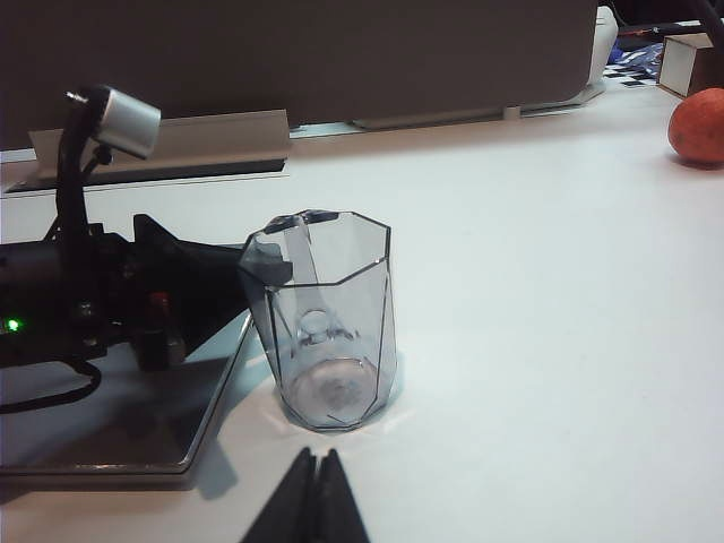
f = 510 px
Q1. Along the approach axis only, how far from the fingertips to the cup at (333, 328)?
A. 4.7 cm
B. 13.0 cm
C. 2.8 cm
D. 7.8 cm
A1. B. 13.0 cm

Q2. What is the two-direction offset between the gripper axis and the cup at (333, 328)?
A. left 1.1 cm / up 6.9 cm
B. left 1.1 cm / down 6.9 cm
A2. B. left 1.1 cm / down 6.9 cm

